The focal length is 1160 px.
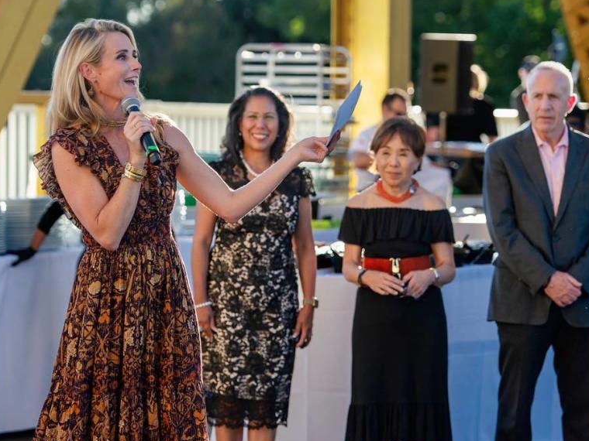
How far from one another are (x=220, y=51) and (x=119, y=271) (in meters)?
41.6

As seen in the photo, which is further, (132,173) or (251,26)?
(251,26)

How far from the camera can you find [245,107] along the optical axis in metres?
4.64

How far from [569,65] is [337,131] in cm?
2851

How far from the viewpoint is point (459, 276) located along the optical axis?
5.35 m

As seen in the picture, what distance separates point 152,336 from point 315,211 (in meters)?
3.91

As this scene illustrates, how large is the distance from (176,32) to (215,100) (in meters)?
3.08

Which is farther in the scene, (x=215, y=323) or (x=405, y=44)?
(x=405, y=44)

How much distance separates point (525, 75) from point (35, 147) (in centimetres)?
630

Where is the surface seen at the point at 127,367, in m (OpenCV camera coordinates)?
(-0.45, 0.39, 3.10)

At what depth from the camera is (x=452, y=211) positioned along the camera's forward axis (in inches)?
278

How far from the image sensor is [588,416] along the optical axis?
484 cm

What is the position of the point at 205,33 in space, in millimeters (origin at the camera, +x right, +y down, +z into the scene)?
(-3386, -7141, 44197)

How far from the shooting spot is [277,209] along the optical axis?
15.0 feet

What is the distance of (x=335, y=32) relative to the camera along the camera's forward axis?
12.5 meters

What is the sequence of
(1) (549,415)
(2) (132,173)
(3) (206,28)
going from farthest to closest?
(3) (206,28)
(1) (549,415)
(2) (132,173)

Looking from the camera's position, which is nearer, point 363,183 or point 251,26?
point 363,183

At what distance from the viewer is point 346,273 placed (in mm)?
4696

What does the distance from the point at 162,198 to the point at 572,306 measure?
216 centimetres

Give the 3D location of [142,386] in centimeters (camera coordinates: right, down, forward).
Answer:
(-41, 45, 314)

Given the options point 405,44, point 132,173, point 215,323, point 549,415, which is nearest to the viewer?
point 132,173

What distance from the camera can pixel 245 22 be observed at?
1814 inches

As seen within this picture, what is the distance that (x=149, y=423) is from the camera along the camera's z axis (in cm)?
312
